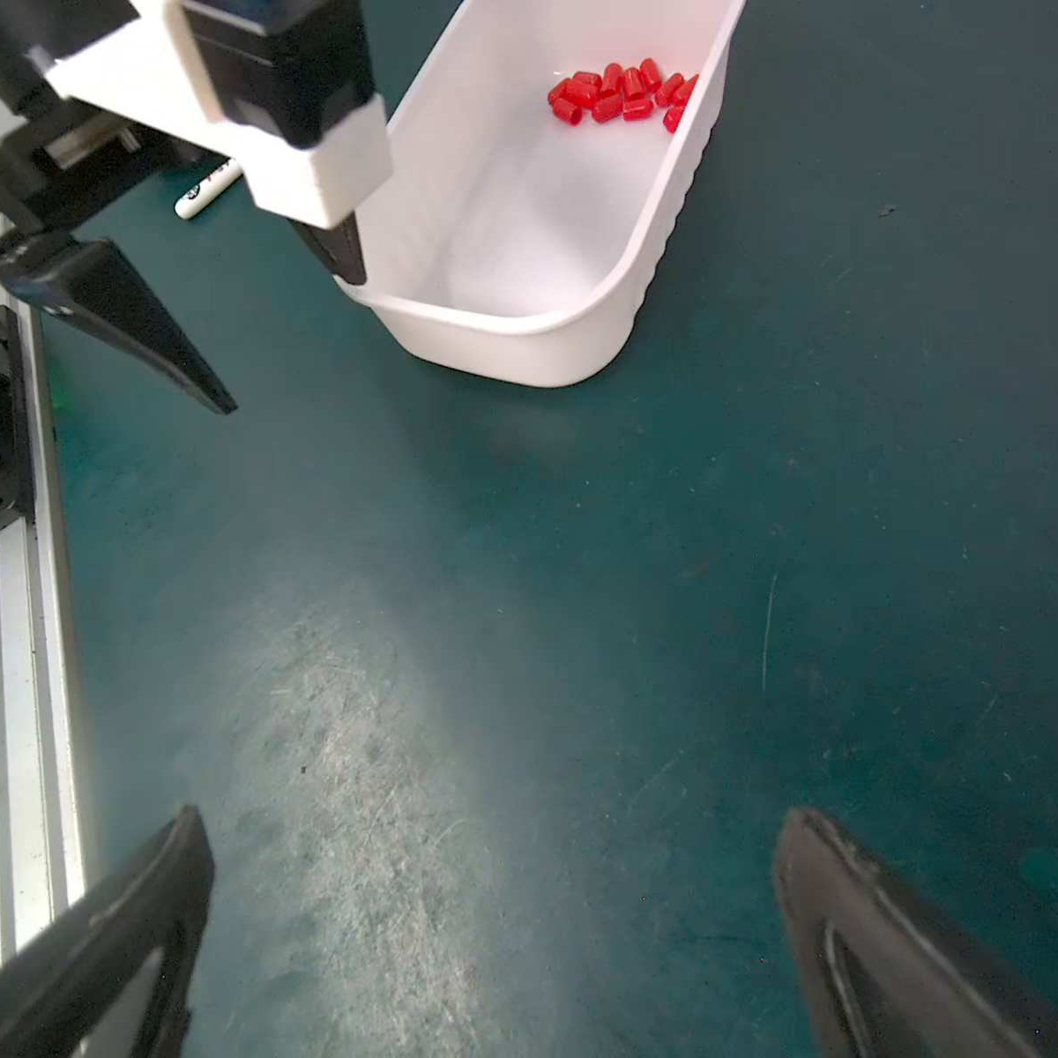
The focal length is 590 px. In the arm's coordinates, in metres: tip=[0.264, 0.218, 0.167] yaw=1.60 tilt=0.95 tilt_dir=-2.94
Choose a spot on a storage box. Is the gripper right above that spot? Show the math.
Storage box: pixel (537, 354)
Spot straight below the gripper: (579, 848)
Error right in the picture ≈ -0.002 m
Error up in the picture ≈ 0.194 m
Picture right, in the arm's axes = (cos(yaw), sin(yaw)) = (cos(1.60), sin(1.60)) = (-0.029, 1.000)
Picture up, in the arm's axes = (-sin(yaw), cos(yaw)) = (-1.000, -0.029)
Move = error right × picture right + error up × picture up = -0.002 × (-0.029, 1.000) + 0.194 × (-1.000, -0.029) = (-0.194, -0.008) m
New position = tip + move = (0.264, 0.218) + (-0.194, -0.008) = (0.070, 0.210) m
Length of the move = √((-0.194)² + (-0.008)²) = 0.194 m
Lined up (within 0.02 m)? 0.194 ≥ 0.02, so no
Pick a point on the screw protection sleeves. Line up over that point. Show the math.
Screw protection sleeves: pixel (621, 90)
Spot straight below the gripper: (579, 848)
Error right in the picture ≈ 0.057 m
Error up in the picture ≈ 0.406 m
Picture right, in the arm's axes = (cos(yaw), sin(yaw)) = (cos(1.60), sin(1.60)) = (-0.029, 1.000)
Picture up, in the arm's axes = (-sin(yaw), cos(yaw)) = (-1.000, -0.029)
Move = error right × picture right + error up × picture up = 0.057 × (-0.029, 1.000) + 0.406 × (-1.000, -0.029) = (-0.408, 0.045) m
New position = tip + move = (0.264, 0.218) + (-0.408, 0.045) = (-0.144, 0.263) m
Length of the move = √((-0.408)² + 0.045²) = 0.410 m
Lined up to begin with (within 0.02 m)? 0.410 ≥ 0.02, so no
